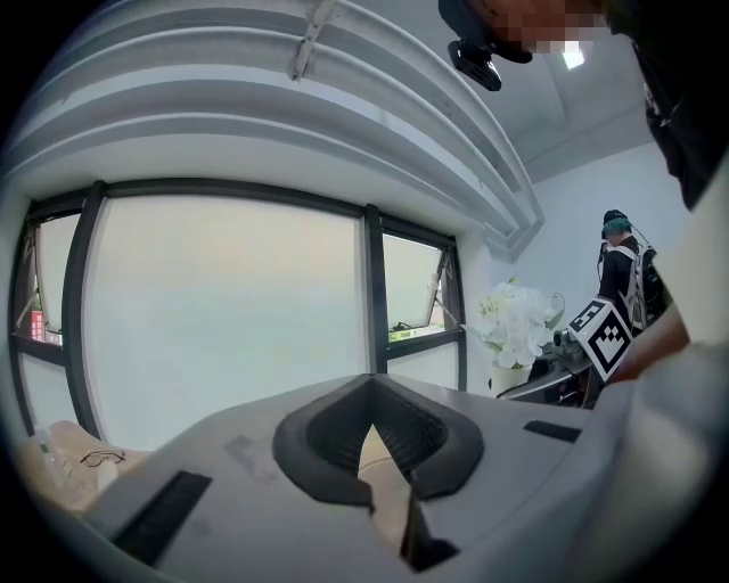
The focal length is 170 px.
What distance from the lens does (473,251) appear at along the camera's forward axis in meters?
1.319

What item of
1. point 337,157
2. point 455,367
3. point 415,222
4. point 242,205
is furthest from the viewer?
point 455,367

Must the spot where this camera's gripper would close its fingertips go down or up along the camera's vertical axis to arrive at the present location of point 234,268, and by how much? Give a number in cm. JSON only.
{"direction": "up", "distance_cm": 15.7}

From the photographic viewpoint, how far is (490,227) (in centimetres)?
153.0

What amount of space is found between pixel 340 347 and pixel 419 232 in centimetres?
98.1

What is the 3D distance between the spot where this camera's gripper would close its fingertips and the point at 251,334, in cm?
78.5

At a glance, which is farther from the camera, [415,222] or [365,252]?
[415,222]

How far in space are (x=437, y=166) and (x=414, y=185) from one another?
0.910ft

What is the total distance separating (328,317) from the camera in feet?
2.888

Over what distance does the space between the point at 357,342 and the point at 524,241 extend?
232.7 cm

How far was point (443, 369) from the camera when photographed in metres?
1.273

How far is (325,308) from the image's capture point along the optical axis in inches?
34.52

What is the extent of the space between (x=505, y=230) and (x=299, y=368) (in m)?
2.517

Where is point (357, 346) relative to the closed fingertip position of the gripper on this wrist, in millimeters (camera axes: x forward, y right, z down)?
(832, -65, 262)

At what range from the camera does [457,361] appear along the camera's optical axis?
1.387 metres

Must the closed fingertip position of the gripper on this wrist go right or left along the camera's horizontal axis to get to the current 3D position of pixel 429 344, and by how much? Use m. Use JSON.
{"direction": "right", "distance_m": 0.428}

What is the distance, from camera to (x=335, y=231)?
0.962 metres

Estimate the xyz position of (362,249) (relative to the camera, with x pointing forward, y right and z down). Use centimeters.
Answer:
(101.7, -2.7, -24.7)

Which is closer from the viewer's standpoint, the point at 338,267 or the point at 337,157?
the point at 337,157

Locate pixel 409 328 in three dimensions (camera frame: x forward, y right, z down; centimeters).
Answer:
(138.7, 34.9, 31.2)

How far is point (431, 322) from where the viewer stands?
1577 millimetres

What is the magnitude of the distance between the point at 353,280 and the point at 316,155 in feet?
2.149

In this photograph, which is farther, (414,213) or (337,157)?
(414,213)

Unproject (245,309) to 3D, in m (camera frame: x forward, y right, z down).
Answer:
(0.675, -0.544, 0.082)

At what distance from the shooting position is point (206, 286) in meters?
0.592

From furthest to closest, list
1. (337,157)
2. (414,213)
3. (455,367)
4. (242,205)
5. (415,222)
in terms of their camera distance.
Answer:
(455,367) → (415,222) → (414,213) → (242,205) → (337,157)

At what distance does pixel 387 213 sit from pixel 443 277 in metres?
0.823
